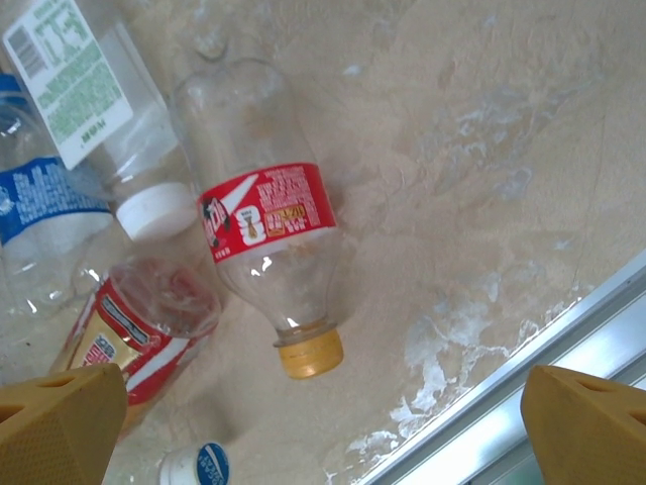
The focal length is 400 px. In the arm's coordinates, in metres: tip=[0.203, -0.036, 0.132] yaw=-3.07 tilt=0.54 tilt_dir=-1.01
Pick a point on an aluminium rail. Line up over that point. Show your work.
Aluminium rail: pixel (565, 333)
Going straight down, the gripper lands at: (387, 304)
Gap right in the picture ≈ 0.084 m
Gap up in the picture ≈ -0.011 m
Picture right, in the arm's axes = (cos(yaw), sin(yaw)) = (cos(-3.07), sin(-3.07)) = (-0.997, -0.072)
Picture up, in the arm's axes = (-sin(yaw), cos(yaw)) = (0.072, -0.997)
Move = gap right × picture right + gap up × picture up = 0.084 × (-0.997, -0.072) + (-0.011) × (0.072, -0.997) = (-0.085, 0.005) m
New position = tip + move = (0.203, -0.036) + (-0.085, 0.005) = (0.118, -0.031) m
Distance to move = √((-0.085)² + 0.005²) = 0.085 m
Lined up before moving (within 0.02 m)? 0.085 ≥ 0.02, so no
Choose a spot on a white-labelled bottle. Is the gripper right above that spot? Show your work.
White-labelled bottle: pixel (71, 81)
Going straight down, the gripper lands at: (387, 304)
Gap right in the picture ≈ -0.166 m
Gap up in the picture ≈ 0.121 m
Picture right, in the arm's axes = (cos(yaw), sin(yaw)) = (cos(-3.07), sin(-3.07)) = (-0.997, -0.072)
Picture up, in the arm's axes = (-sin(yaw), cos(yaw)) = (0.072, -0.997)
Move = gap right × picture right + gap up × picture up = -0.166 × (-0.997, -0.072) + 0.121 × (0.072, -0.997) = (0.174, -0.109) m
New position = tip + move = (0.203, -0.036) + (0.174, -0.109) = (0.377, -0.145) m
Distance to move = √(0.174² + (-0.109)²) = 0.205 m
Lined up (within 0.02 m)? 0.205 ≥ 0.02, so no
